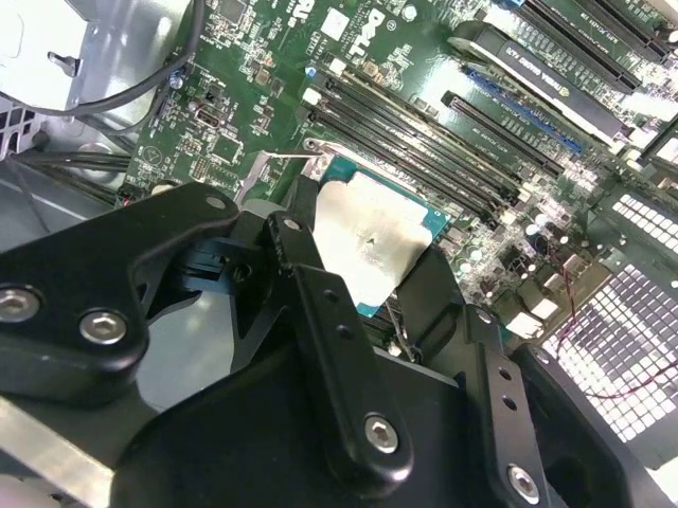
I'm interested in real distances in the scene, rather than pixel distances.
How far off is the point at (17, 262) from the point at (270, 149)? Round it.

9 inches

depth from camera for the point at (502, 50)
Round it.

7 inches

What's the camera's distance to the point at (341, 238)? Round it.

6 inches

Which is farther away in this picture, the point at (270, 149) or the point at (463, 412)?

The point at (270, 149)

